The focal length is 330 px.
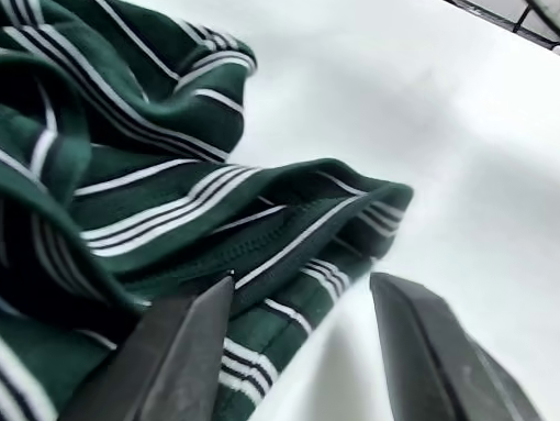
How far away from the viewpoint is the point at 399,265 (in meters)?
0.133

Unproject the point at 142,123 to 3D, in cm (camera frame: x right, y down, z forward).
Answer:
(-5.2, -3.2, 13.3)

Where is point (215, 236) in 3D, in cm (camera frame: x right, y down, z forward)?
(-2.2, 0.9, 11.2)

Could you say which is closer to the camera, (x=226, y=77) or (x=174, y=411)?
(x=174, y=411)

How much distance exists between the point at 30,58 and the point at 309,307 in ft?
0.363

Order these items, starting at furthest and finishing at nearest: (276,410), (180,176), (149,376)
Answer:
(180,176) > (276,410) > (149,376)

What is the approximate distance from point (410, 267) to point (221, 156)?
0.309ft

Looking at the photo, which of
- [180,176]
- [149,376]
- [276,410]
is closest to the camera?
[149,376]

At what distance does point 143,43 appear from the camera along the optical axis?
0.151m

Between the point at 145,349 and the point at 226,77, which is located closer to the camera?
the point at 145,349

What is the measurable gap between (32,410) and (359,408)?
0.262 feet

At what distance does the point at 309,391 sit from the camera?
9.2 cm

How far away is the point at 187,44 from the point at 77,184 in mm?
83

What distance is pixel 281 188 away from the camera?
127 mm

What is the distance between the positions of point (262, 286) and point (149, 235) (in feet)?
0.126

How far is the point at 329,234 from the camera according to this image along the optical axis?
11.4cm

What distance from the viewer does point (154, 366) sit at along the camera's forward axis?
0.056m

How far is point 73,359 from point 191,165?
0.078 meters

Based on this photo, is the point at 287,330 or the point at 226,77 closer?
the point at 287,330

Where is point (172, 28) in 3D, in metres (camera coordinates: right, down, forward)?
(-0.046, -0.078, 0.155)

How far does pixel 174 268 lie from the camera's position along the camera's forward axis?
104mm

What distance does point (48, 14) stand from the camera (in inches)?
4.98

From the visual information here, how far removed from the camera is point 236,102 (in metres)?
0.151
